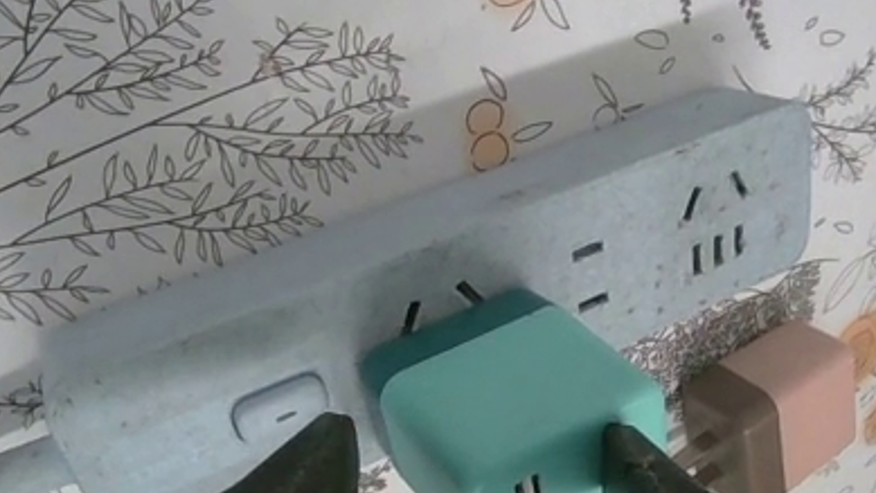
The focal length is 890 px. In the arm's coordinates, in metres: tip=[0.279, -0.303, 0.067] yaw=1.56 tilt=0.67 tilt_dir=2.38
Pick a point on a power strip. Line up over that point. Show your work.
Power strip: pixel (185, 392)
Where the gripper would land: (476, 437)
Offset right in the picture ~ -0.041 m
Offset up in the picture ~ 0.004 m
Picture right, in the arm's axes = (cos(yaw), sin(yaw)) = (cos(1.56), sin(1.56)) = (0.011, 1.000)
Picture up, in the arm's axes = (-sin(yaw), cos(yaw)) = (-1.000, 0.011)
Move = offset right * picture right + offset up * picture up = -0.041 * (0.011, 1.000) + 0.004 * (-1.000, 0.011) = (-0.004, -0.041) m
Goal = tip + move = (0.279, -0.303) + (-0.004, -0.041) = (0.275, -0.344) m
Length of the move = sqrt((-0.004)**2 + (-0.041)**2) = 0.041 m
Lined up before the move (within 0.02 m)? 0.041 >= 0.02, so no
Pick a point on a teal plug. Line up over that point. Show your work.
Teal plug: pixel (505, 404)
Where the gripper would land: (476, 437)
Offset right in the picture ~ 0.005 m
Offset up in the picture ~ 0.006 m
Picture right, in the arm's axes = (cos(yaw), sin(yaw)) = (cos(1.56), sin(1.56)) = (0.011, 1.000)
Picture up, in the arm's axes = (-sin(yaw), cos(yaw)) = (-1.000, 0.011)
Move = offset right * picture right + offset up * picture up = 0.005 * (0.011, 1.000) + 0.006 * (-1.000, 0.011) = (-0.006, 0.005) m
Goal = tip + move = (0.279, -0.303) + (-0.006, 0.005) = (0.273, -0.298) m
Length of the move = sqrt((-0.006)**2 + 0.005**2) = 0.008 m
Lined up before the move (within 0.02 m)? 0.008 < 0.02, so yes
